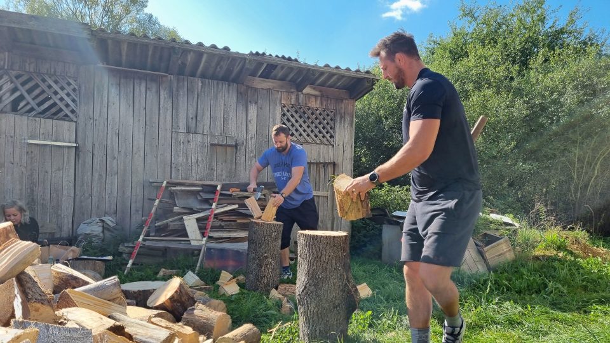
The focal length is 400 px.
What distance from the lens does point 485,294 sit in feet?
13.3

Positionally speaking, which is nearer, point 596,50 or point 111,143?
point 111,143

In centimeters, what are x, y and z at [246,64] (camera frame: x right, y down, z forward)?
(-93, -171, 633)

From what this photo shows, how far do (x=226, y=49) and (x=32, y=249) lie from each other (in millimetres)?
4338

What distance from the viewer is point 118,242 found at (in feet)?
19.5

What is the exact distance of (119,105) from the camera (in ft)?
20.6

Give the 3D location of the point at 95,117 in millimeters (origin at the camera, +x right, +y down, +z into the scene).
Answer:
(-3250, -843, 6141)

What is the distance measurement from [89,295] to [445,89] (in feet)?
8.63

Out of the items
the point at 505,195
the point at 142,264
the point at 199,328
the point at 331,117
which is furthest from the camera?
the point at 505,195

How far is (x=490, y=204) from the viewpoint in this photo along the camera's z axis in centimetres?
977

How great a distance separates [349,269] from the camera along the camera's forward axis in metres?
3.09

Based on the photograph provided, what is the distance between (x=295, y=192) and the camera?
485cm

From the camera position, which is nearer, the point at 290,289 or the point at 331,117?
the point at 290,289

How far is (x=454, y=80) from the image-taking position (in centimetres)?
1374

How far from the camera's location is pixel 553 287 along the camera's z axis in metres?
4.43

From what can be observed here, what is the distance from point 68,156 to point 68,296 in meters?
4.12

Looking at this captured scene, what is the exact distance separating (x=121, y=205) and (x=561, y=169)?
10530 millimetres

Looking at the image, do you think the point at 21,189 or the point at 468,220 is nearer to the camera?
the point at 468,220

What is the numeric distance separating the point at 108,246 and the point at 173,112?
2.35 meters

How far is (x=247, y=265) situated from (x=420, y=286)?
2476 millimetres

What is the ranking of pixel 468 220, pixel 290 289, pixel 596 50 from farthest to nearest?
pixel 596 50 → pixel 290 289 → pixel 468 220

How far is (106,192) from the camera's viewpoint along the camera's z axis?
618 centimetres

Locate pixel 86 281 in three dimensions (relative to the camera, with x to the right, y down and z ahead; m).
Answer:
(-1.80, 0.90, 3.26)
